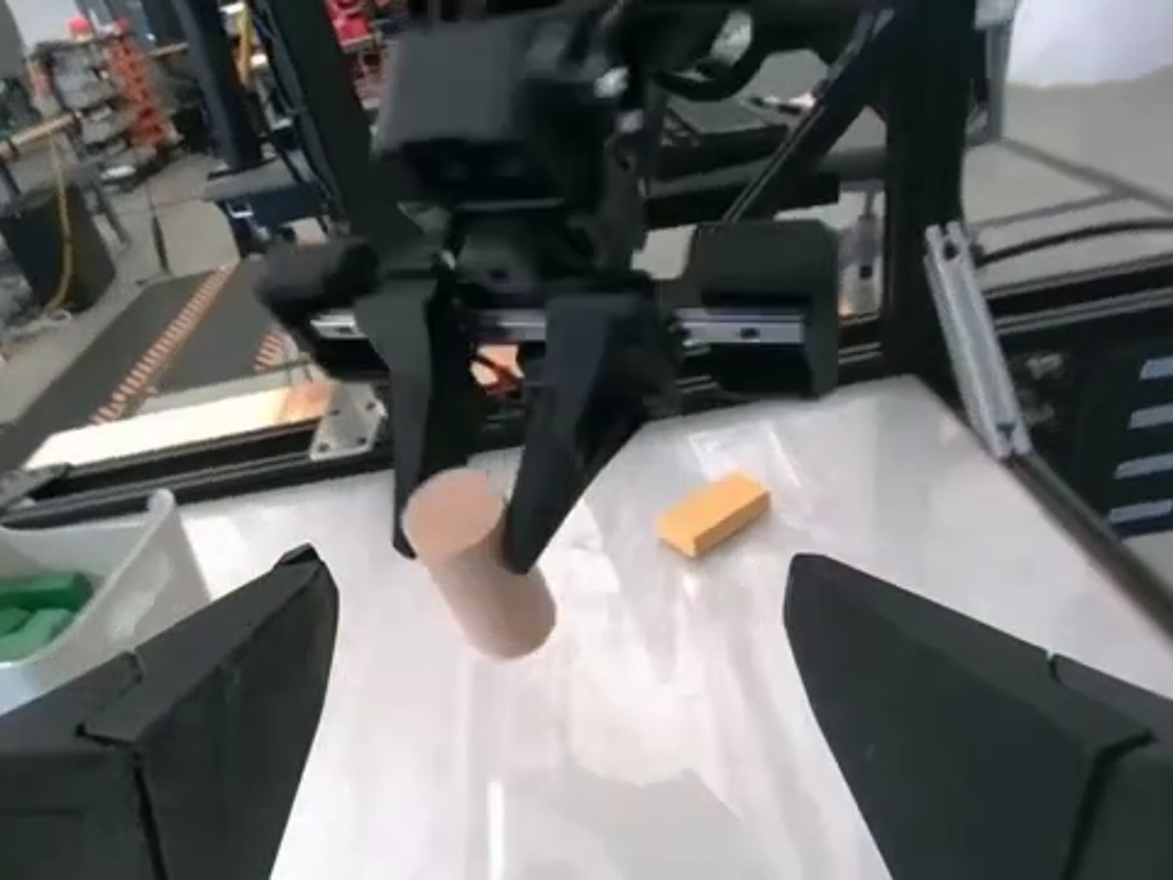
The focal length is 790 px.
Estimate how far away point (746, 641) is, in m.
0.388
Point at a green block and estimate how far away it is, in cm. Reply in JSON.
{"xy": [42, 590], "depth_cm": 52.1}
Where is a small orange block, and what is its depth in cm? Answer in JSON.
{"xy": [727, 502], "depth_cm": 45.5}
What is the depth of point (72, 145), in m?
4.549
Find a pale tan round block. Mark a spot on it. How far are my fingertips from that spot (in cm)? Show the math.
Where the fingertips would meet: pixel (566, 585), depth ≈ 11.0 cm
Pale tan round block: pixel (499, 600), depth ≈ 22.3 cm
Ahead = object depth − fingertip depth = 22.3 − 11.0 = 11.3 cm
Right of the fingertips ≈ -0.8 cm
Down from the fingertips ≈ 2.4 cm
Total distance = √(ahead² + right² + down²) = √(11.3² + (-0.8)² + 2.4²) = 11.6 cm
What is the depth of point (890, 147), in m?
0.477
